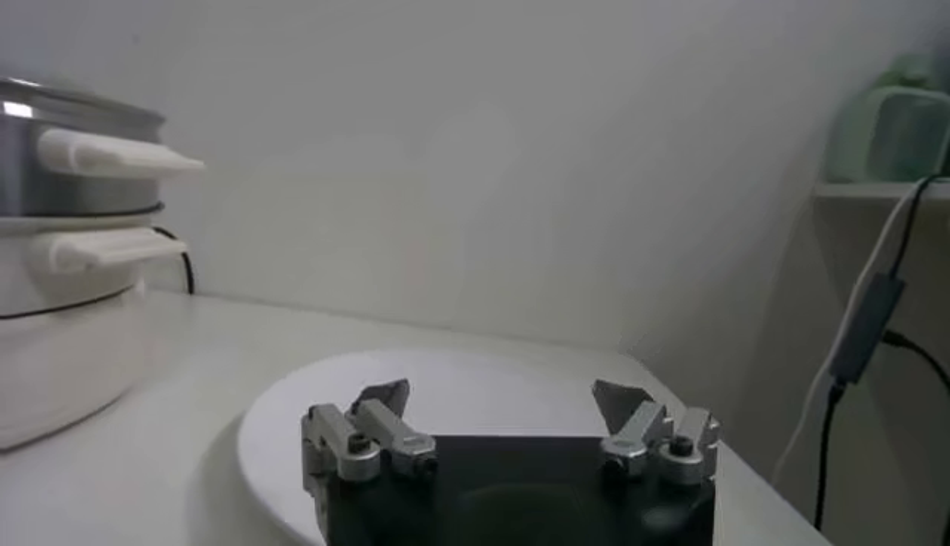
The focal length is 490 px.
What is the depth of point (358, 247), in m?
0.671
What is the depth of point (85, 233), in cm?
29.8
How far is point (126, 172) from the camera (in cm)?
29.4
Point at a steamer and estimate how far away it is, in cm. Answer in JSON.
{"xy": [60, 149], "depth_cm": 27.3}
